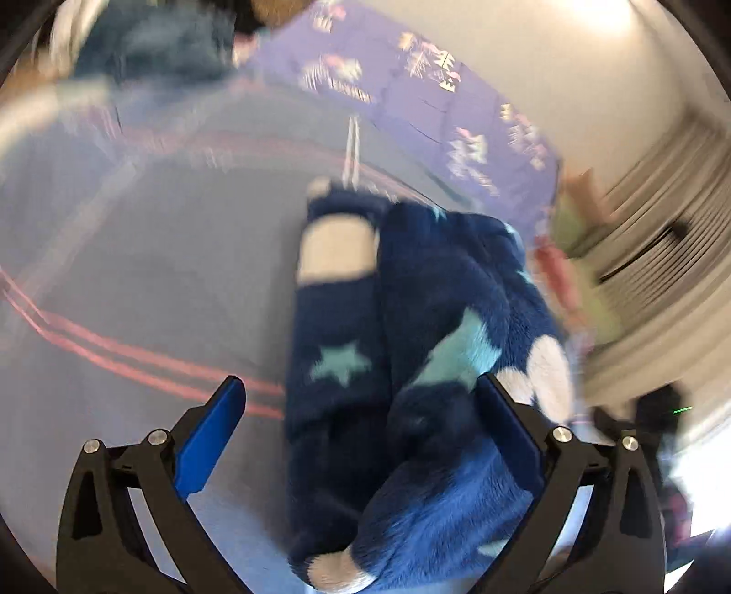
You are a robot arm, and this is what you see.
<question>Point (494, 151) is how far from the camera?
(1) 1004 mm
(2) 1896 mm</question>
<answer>(1) 1004 mm</answer>
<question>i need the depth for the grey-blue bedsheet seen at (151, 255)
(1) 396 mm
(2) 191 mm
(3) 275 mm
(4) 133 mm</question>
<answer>(2) 191 mm</answer>
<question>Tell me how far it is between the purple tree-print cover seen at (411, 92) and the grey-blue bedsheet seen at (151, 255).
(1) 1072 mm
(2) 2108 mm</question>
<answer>(1) 1072 mm</answer>
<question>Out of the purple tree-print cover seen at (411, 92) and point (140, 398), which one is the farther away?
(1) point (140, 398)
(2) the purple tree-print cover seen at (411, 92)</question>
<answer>(2) the purple tree-print cover seen at (411, 92)</answer>
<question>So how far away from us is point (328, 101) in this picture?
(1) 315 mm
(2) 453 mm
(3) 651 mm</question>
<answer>(3) 651 mm</answer>
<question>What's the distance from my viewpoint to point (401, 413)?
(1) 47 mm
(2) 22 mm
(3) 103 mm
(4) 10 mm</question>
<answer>(3) 103 mm</answer>
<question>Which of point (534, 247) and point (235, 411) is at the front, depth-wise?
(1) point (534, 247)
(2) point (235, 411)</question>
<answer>(2) point (235, 411)</answer>
